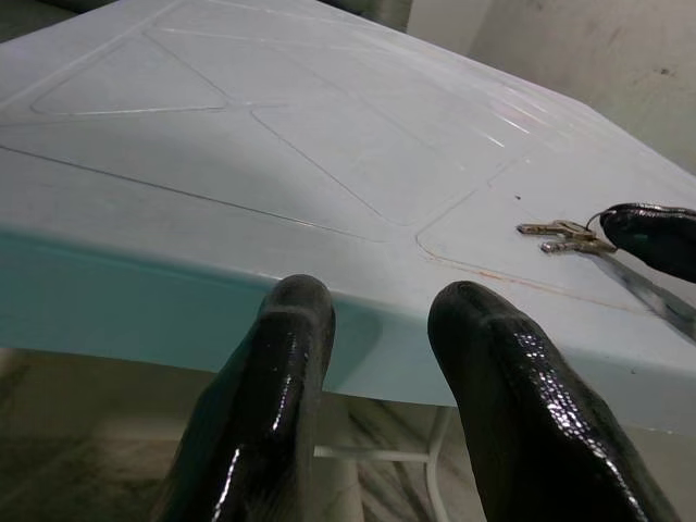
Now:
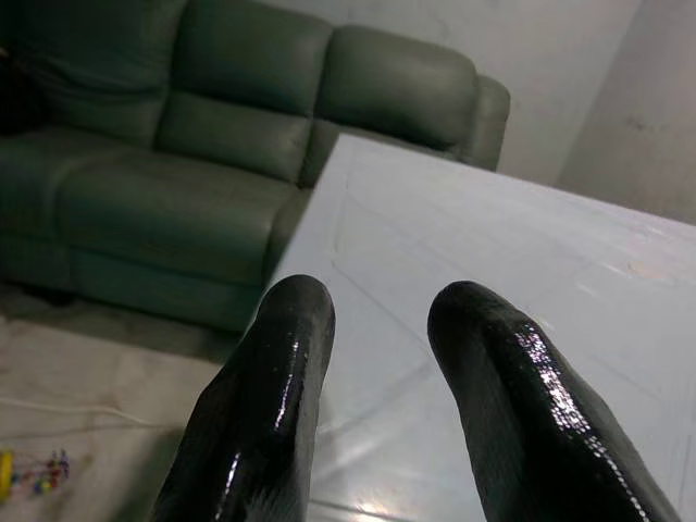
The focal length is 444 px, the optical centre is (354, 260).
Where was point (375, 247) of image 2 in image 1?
[212, 33]
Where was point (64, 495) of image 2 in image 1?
out of view
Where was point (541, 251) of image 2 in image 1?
[404, 75]
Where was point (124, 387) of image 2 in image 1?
out of view
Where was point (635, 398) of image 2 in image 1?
[445, 160]
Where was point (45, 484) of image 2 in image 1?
out of view
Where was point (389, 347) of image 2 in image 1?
[189, 87]
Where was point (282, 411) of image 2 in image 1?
on the gripper
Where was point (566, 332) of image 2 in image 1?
[398, 117]
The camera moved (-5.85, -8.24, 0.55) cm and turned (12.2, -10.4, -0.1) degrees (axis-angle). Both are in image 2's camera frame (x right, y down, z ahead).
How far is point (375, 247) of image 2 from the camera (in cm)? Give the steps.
Same point in image 1: (212, 33)
Lens distortion: small
With the camera's turn undone = (212, 33) rotated by (-12.2, 10.4, 0.1) degrees = (305, 148)
Shift in y = 148 - 247 = -99 px
Pixels from centre = 148 - 260 = -112 px
Depth = (focal length * move down - pixels from centre * move ahead) / shift = (444 * (-8.24) - (-112) * 0.55) / (-99) = (-3658.56 - (-61.6)) / (-99) = -3596.96 / (-99) = 36.3 cm
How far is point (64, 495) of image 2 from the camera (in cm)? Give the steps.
Same point in image 1: out of view, so can't triangulate
Depth by eye ≈ 78.4 cm
